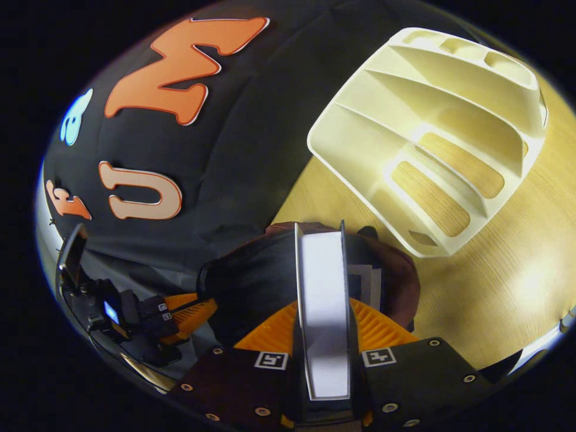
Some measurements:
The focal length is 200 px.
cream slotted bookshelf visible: YES
